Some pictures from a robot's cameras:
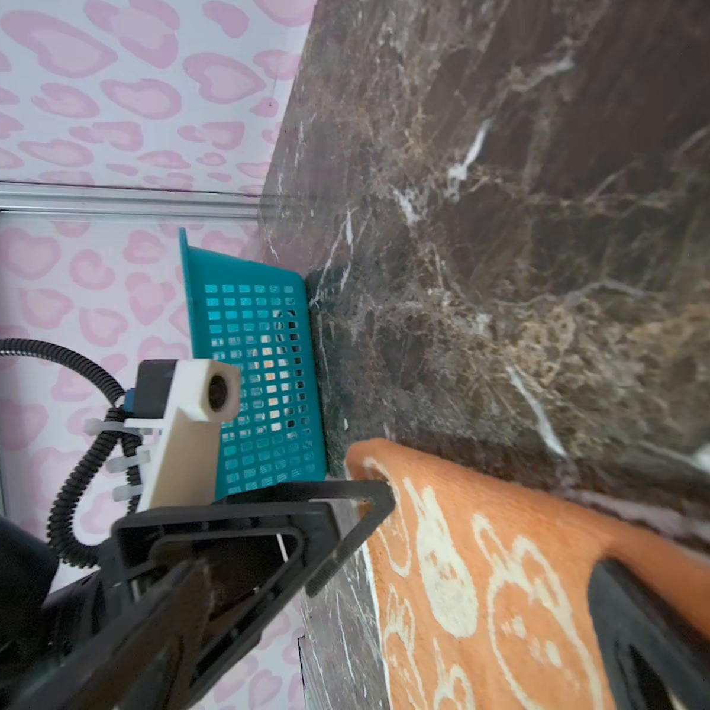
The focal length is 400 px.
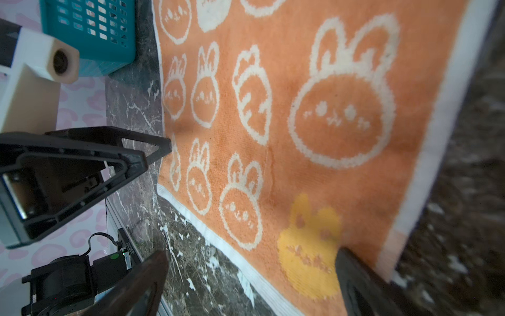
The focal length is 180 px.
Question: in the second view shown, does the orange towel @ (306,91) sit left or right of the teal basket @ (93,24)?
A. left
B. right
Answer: B.

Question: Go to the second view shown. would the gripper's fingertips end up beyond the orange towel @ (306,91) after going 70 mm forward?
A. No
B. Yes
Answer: B.

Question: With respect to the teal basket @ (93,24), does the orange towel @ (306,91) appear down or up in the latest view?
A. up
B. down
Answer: B.

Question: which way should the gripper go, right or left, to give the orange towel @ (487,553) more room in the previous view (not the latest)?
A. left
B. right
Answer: A.

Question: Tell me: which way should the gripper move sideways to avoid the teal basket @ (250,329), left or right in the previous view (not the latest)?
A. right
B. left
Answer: A.

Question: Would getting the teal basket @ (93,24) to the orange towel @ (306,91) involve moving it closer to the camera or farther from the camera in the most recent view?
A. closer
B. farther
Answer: A.

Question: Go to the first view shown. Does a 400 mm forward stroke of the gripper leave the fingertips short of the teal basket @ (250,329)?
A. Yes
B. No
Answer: B.

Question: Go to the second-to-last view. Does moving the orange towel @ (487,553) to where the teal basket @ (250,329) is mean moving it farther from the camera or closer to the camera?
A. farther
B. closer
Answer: A.

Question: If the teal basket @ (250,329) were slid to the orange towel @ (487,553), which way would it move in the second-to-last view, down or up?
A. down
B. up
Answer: A.

